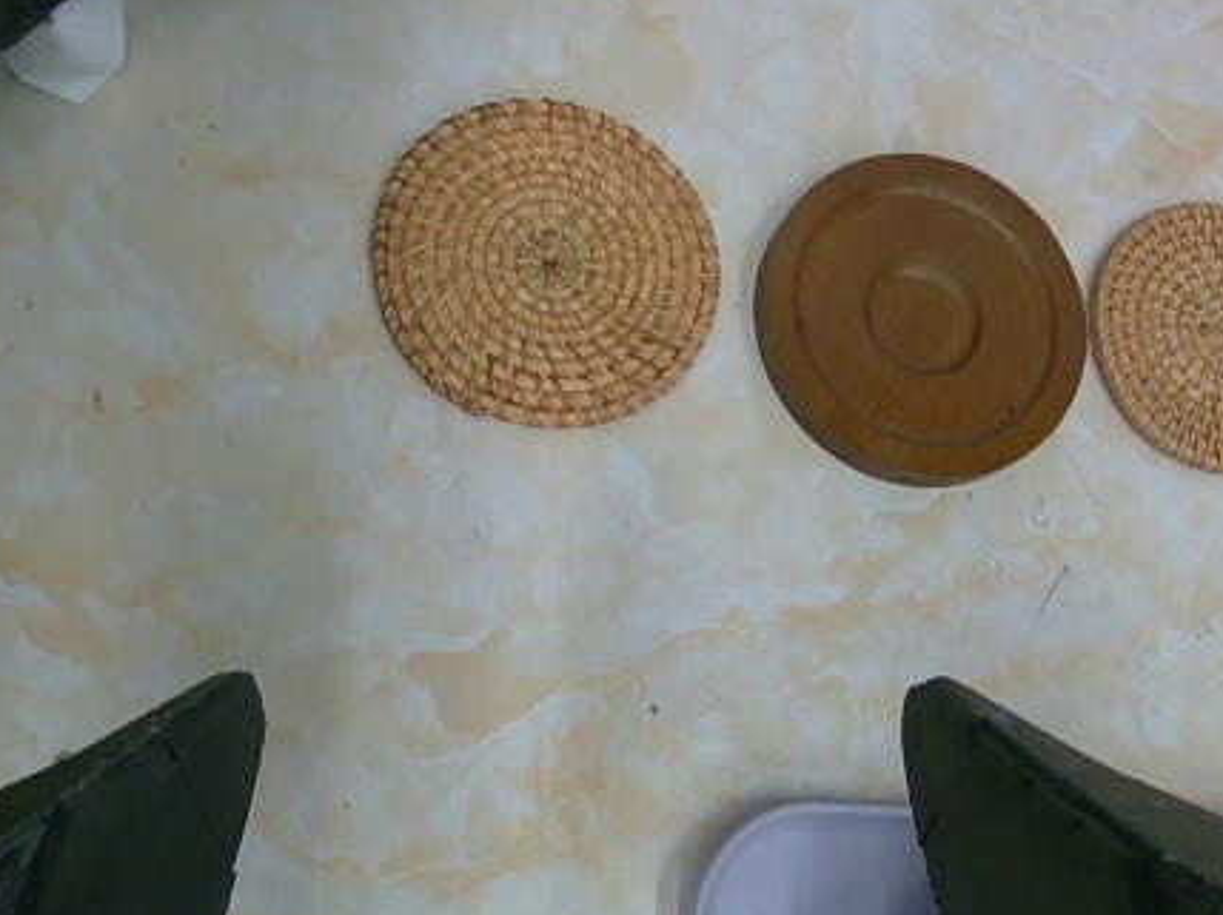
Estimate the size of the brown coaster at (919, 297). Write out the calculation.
Actual size ≈ 10.6 cm
Edge pixels: (801, 202), (1039, 440)
Apparent size = √((1039 − 801)² + (440 − 202)²) = 337 px
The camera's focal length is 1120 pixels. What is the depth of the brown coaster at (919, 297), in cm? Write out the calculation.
Distance = focal length × actual size / apparent size = 1120 × 10.6 / 337 = 35.2 cm
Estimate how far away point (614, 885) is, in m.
0.31
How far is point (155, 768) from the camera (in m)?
0.12
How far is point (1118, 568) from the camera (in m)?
0.36
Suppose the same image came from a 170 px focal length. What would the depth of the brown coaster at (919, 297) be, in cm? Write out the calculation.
Distance = focal length × actual size / apparent size = 170 × 10.6 / 337 = 5.3 cm
